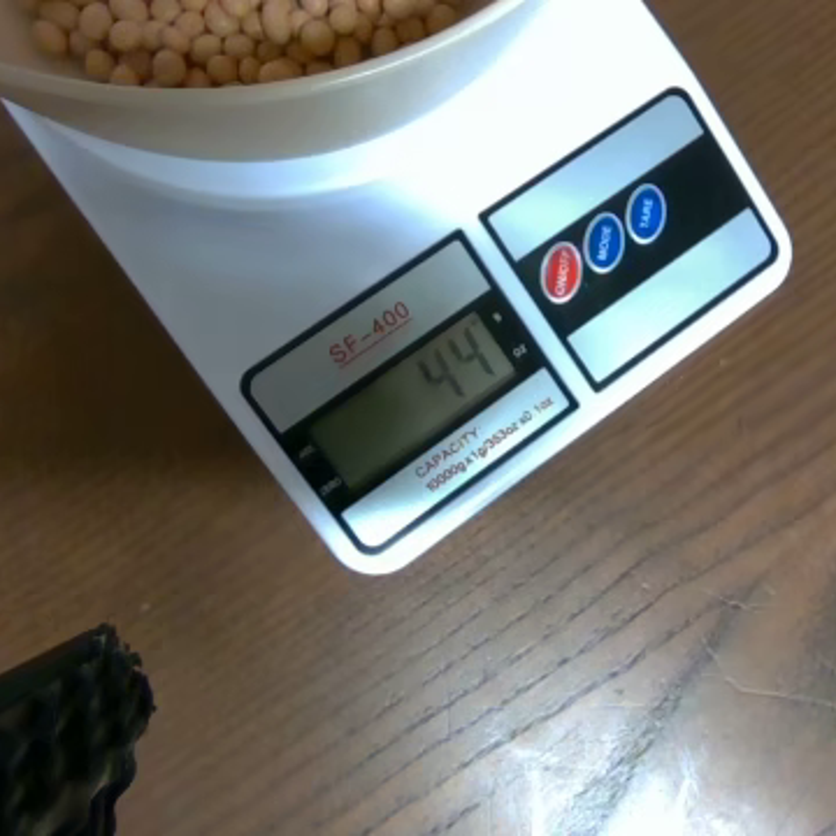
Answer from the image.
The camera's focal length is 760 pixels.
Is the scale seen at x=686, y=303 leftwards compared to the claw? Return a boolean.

false

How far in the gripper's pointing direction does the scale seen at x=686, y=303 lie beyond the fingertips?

approx. 0.133 metres

